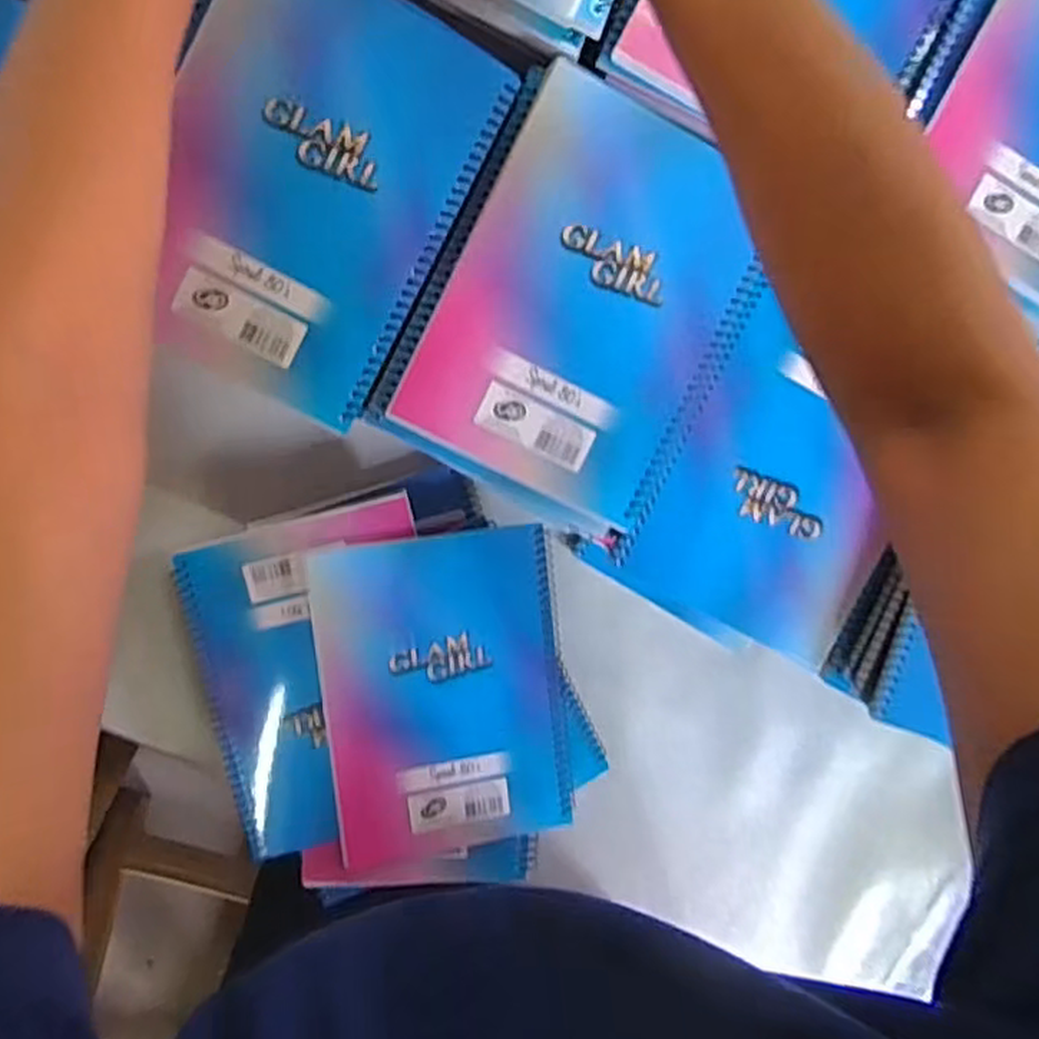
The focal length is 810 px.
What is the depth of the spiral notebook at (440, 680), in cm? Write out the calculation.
Opposite edges: (429, 535), (466, 846)
Physical size ≈ 19.4 cm
Apparent size = √((466 − 429)² + (846 − 535)²) = 313 px
Distance from the camera = focal length × physical size ÷ apparent size = 810 × 19.4 ÷ 313 = 50.2 cm
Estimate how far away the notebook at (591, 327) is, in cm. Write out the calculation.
Opposite edges: (674, 124), (494, 484)
Physical size ≈ 21.0 cm
Apparent size = √((674 − 494)² + (484 − 124)²) = 402 px
Distance from the camera = focal length × physical size ÷ apparent size = 810 × 21.0 ÷ 402 = 42.3 cm
